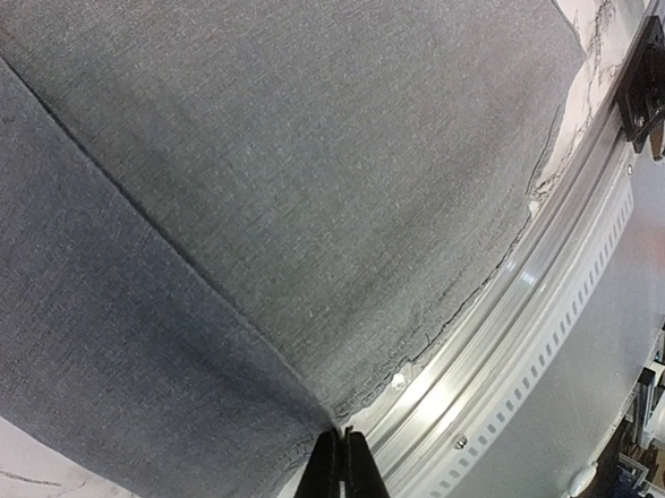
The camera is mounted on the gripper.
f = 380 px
Operator: Say the depth of point (153, 432). I need it in cm.
Robot: 12.2 centimetres
Operator: Say the depth of point (186, 443). I need it in cm.
Robot: 12.9 centimetres
Operator: Say the depth of point (645, 172). I need it in cm.
Robot: 29.6 centimetres
Operator: Say the depth of point (466, 383). I need it in cm.
Robot: 20.9 centimetres
Operator: Say the depth of point (378, 446). I need it in cm.
Robot: 18.8 centimetres
